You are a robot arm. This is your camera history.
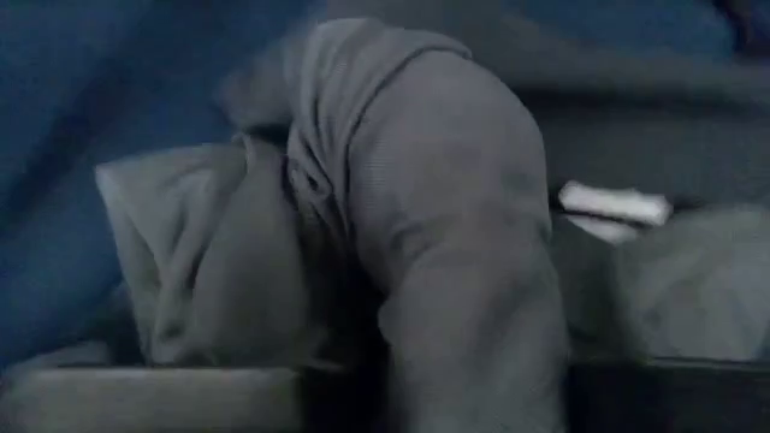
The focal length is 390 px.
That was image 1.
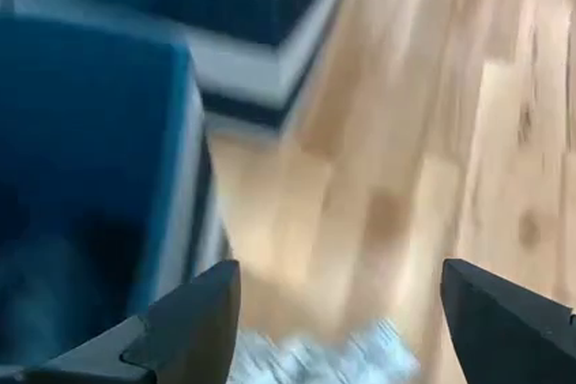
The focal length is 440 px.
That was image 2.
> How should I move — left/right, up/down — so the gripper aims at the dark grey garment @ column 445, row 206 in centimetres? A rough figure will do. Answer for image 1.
Just 0 centimeters to the right and 3 centimeters up.
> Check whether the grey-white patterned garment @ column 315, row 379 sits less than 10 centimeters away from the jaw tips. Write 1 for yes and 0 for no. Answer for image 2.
0
